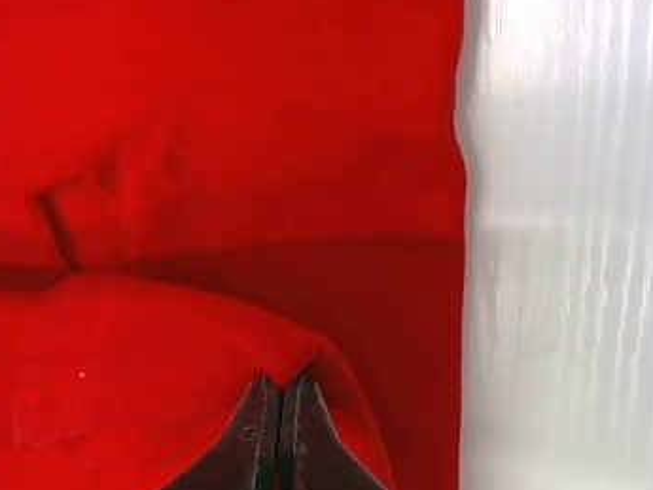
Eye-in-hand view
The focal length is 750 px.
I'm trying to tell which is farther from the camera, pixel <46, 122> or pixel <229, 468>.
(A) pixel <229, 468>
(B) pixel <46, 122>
(B)
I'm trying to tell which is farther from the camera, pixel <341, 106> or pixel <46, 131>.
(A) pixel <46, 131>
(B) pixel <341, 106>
(A)
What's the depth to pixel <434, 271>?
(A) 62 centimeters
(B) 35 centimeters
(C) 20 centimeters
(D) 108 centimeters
(C)
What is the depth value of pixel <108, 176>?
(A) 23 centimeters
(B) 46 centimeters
(A)
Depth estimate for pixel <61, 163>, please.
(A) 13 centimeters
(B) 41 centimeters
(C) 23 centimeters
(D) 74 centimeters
(C)
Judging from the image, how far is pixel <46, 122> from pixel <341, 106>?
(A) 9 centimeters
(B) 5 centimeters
(A)
